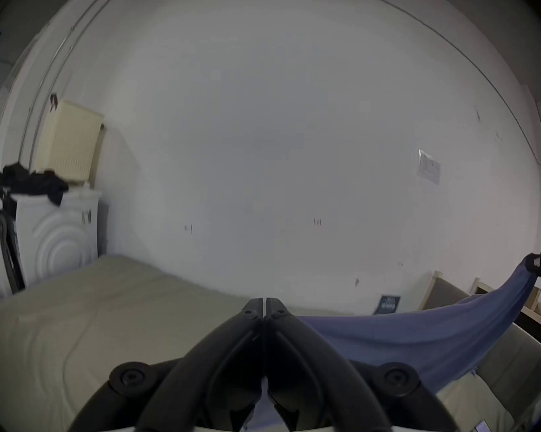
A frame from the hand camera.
(1) If I'm looking through this camera, how far away is the point at (206, 241)? (in millimetres) Just the number.
Solution: 940
(2) Guess how far the point at (247, 94) is from the lens. (in millimetres) Just the number.
Solution: 855
(3) Tell me how far into the scene the point at (385, 227) sits, measured from the camera. (in millimetres) Just the number.
Solution: 929
(4) what depth is the point at (369, 261) at
(in millimetres) Just the number.
Solution: 950
(5) what is distance between the point at (369, 261) and the point at (247, 94)
(in millimetres) Just the number.
Solution: 1124
